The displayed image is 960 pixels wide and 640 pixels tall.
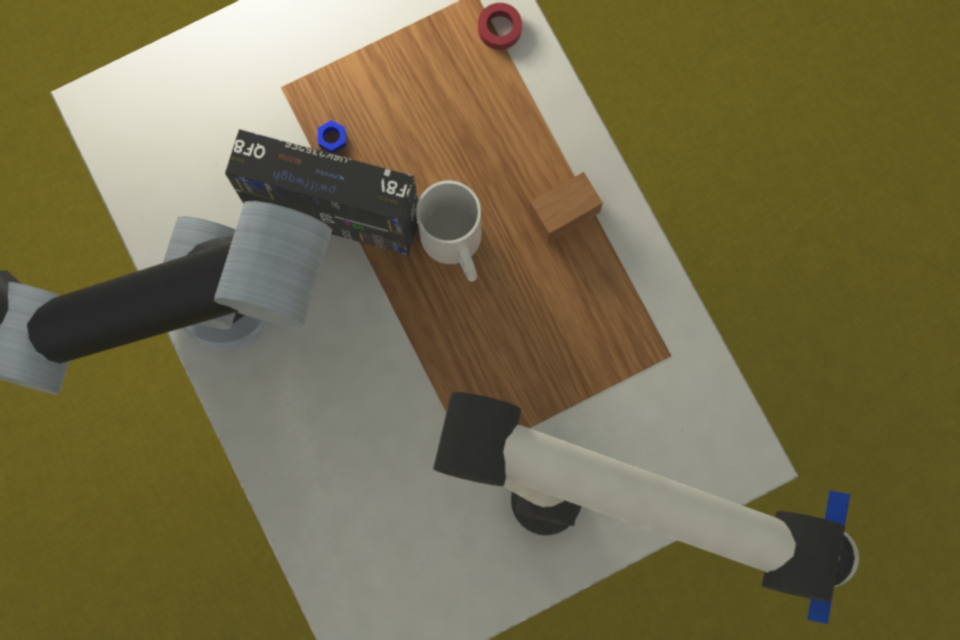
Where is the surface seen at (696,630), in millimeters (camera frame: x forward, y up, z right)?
(2517, -492, 343)

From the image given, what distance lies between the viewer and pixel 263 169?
5.593 feet

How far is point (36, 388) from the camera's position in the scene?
1.689 meters

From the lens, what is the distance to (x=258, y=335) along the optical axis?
182.5 centimetres

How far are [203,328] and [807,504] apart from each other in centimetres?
115.7

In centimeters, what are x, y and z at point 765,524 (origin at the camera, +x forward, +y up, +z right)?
(134.9, -17.4, 24.2)

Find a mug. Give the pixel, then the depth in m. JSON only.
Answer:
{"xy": [449, 222], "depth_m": 1.862}

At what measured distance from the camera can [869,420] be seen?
2576mm

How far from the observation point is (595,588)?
253.0 centimetres

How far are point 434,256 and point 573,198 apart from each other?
174 millimetres

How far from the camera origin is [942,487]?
2555mm

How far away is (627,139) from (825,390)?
0.528 meters

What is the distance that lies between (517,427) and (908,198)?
151.5 centimetres

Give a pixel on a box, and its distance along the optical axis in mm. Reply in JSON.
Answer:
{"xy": [327, 189], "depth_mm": 1700}

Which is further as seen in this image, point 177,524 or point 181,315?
point 177,524

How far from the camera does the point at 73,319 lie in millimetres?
1612

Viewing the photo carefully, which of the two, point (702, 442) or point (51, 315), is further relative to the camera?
point (702, 442)

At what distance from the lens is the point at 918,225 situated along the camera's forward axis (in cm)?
263.4

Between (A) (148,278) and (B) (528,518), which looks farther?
(B) (528,518)
